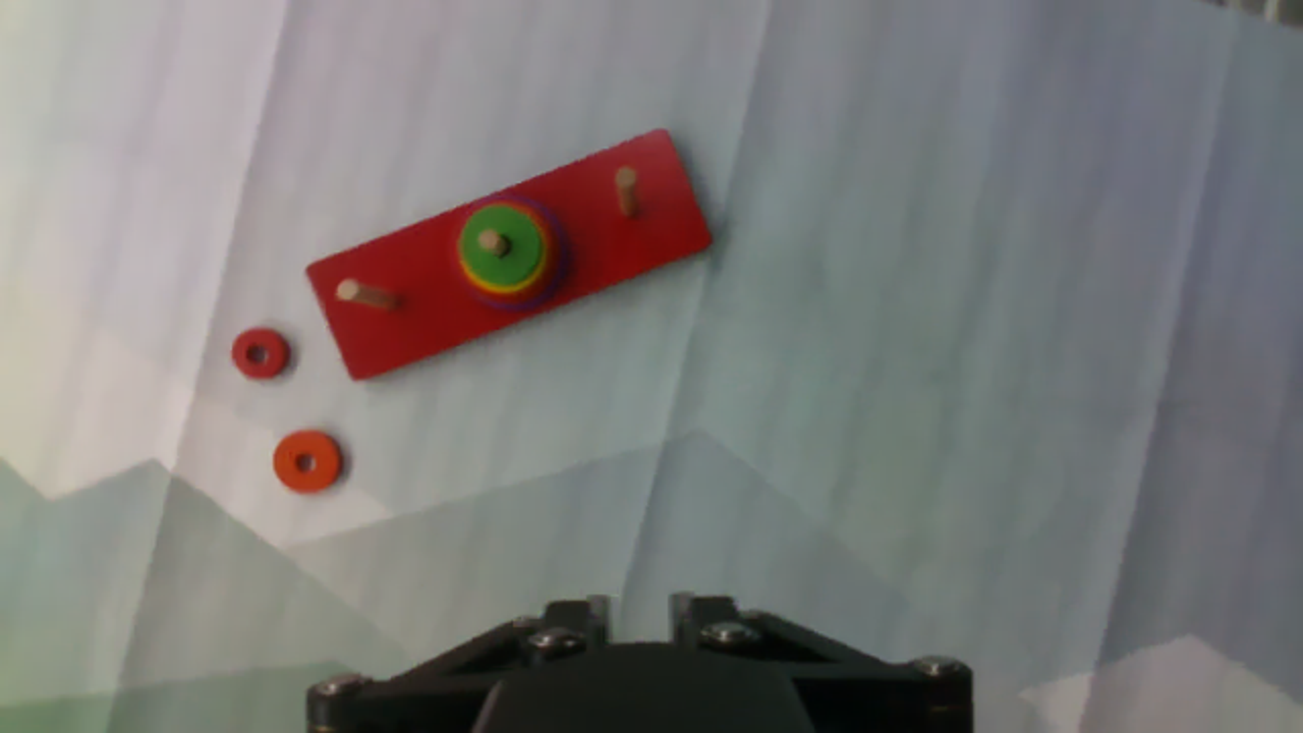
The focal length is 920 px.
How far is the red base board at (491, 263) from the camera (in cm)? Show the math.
Physical size ≈ 17.5 cm
Endpoints: (330, 326), (688, 187)
Size in pixels = √((688 - 330)² + (326 - 187)²) = 384 px
Depth = focal length · physical size / size in pixels = 920 · 17.5 / 384 = 41.9 cm
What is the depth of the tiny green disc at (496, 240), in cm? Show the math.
Physical size ≈ 3.4 cm
Endpoints: (471, 216), (529, 273)
Size in pixels = √((529 - 471)² + (273 - 216)²) = 81 px
Depth = focal length · physical size / size in pixels = 920 · 3.4 / 81 = 38.6 cm
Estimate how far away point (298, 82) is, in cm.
42.9
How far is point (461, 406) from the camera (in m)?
0.43
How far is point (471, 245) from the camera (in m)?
0.39
